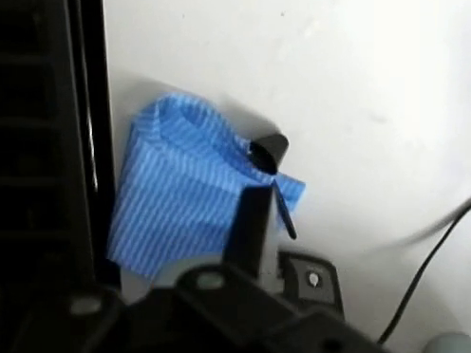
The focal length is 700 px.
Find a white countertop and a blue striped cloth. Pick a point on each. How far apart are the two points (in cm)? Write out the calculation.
White countertop: at (405, 27), depth ≈ 54.9 cm
Blue striped cloth: at (177, 188), depth ≈ 55.0 cm
Difference in the image plane ≈ 22.1 cm
Depth difference = 55.0 - 54.9 = 0.1 cm
Distance = √(difference in the image plane² + depth difference²) = √(22.1² + 0.1²) = 22.1 cm
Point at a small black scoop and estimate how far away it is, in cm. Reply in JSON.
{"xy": [269, 152], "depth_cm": 55.6}
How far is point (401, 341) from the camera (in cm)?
69.7
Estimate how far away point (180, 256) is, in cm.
57.8
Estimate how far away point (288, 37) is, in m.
0.537
